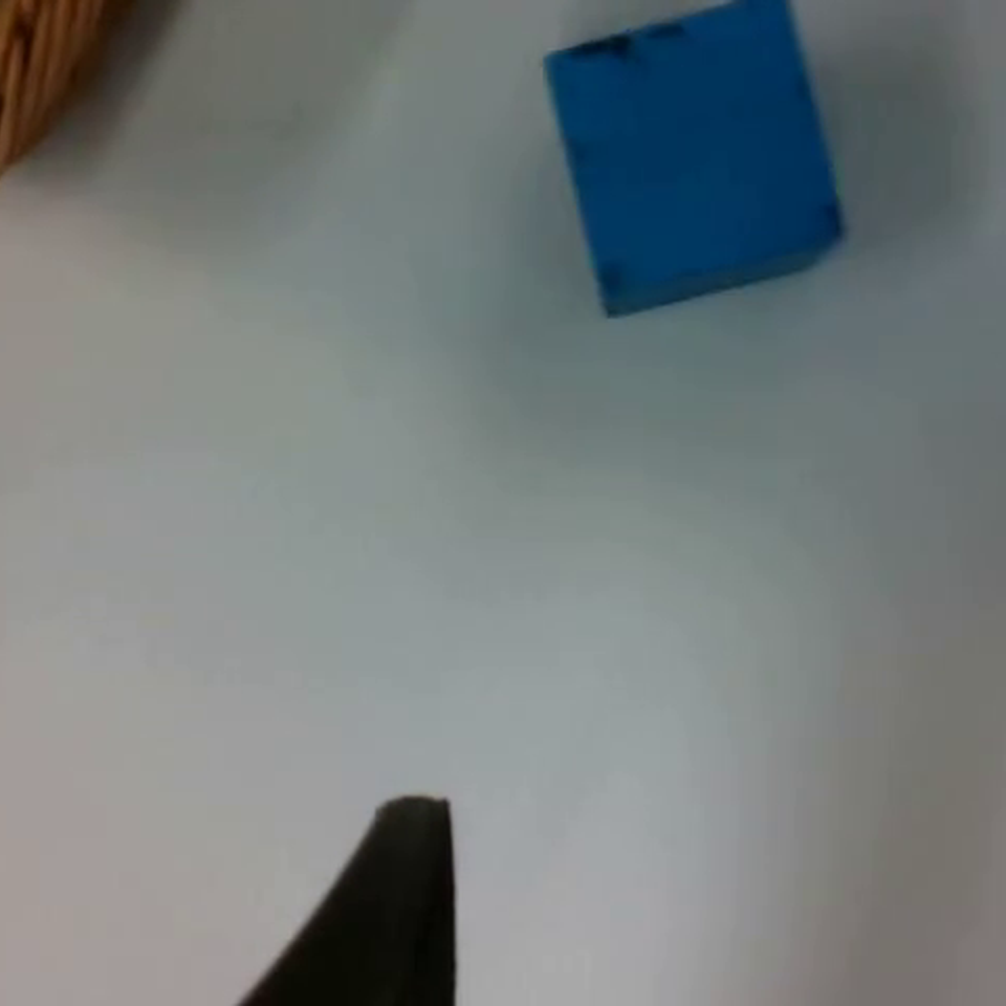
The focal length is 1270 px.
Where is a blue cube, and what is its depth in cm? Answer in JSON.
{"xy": [692, 154], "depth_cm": 25.2}
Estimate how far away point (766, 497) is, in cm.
30.1
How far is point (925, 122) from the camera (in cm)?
29.2
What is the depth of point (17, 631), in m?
0.323
